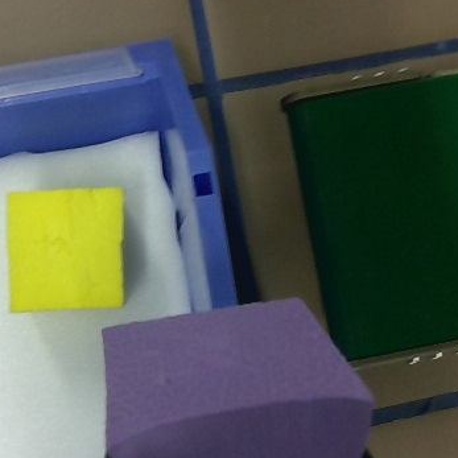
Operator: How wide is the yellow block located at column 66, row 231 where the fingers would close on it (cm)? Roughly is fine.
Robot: 6
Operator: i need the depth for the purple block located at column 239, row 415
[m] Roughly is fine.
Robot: 0.12
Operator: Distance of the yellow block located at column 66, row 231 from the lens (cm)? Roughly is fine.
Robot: 32
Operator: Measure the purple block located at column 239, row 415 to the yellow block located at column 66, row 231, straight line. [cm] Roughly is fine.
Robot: 21
